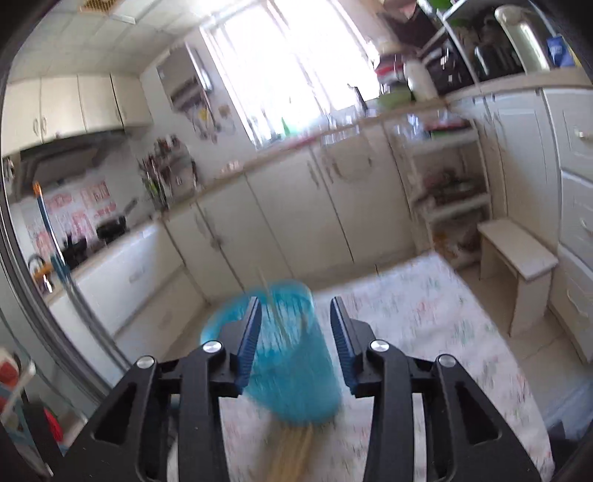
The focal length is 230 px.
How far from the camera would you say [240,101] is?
1482mm

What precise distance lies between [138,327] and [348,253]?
4.174ft

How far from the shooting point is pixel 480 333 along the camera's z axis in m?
0.223

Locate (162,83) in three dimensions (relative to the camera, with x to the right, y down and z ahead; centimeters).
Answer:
(-110.3, -135.5, 126.5)

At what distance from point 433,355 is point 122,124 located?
2208 mm

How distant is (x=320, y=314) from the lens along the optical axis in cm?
43.7

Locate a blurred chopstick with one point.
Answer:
[269, 296]

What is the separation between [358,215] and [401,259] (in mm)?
365

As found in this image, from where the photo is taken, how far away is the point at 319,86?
1364 millimetres

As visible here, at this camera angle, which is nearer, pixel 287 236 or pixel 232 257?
pixel 287 236

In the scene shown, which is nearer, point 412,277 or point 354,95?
point 412,277

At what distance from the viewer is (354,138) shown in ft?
2.816

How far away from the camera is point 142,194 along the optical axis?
175.1cm

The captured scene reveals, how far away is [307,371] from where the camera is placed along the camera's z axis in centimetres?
21.4

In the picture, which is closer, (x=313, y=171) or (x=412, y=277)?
(x=412, y=277)

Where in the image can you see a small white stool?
(519, 260)

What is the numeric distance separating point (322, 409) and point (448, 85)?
1.450 meters

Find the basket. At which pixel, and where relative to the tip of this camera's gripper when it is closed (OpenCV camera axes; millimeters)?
(292, 378), offset (-5, 96, 77)

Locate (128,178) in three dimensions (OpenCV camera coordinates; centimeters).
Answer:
(-158.2, -65.5, 164.8)

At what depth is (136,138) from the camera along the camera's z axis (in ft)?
5.232
